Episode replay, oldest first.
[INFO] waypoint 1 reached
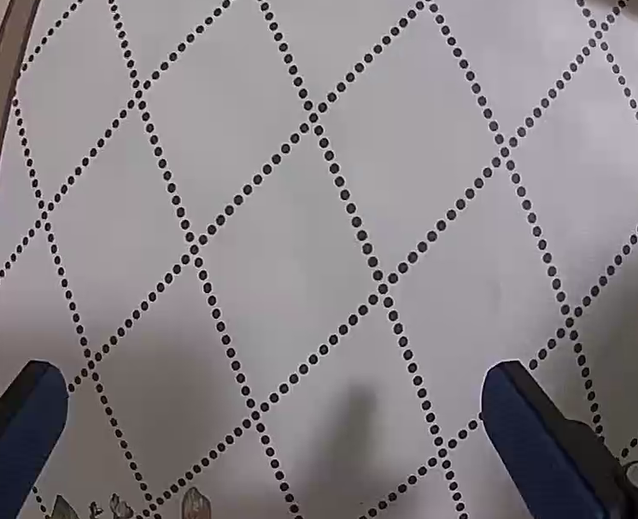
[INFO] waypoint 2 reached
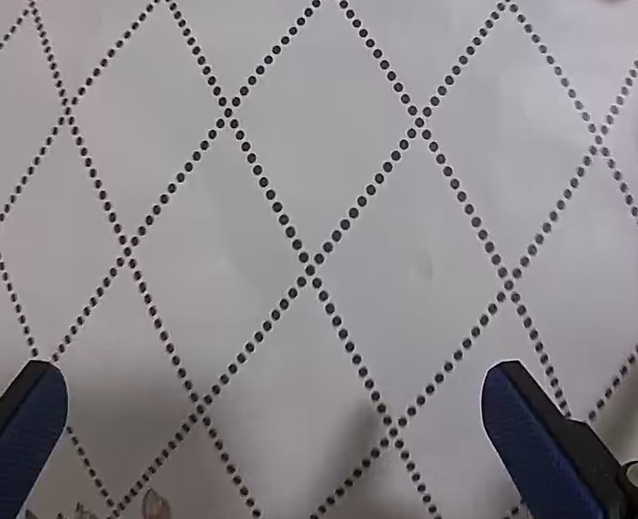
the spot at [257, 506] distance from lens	174mm
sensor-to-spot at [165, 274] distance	180mm
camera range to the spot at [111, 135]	183mm
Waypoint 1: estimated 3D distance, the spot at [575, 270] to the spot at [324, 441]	104mm
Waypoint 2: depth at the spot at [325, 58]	176mm
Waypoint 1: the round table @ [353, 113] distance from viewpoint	174mm
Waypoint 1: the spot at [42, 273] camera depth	190mm
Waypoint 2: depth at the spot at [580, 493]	72mm
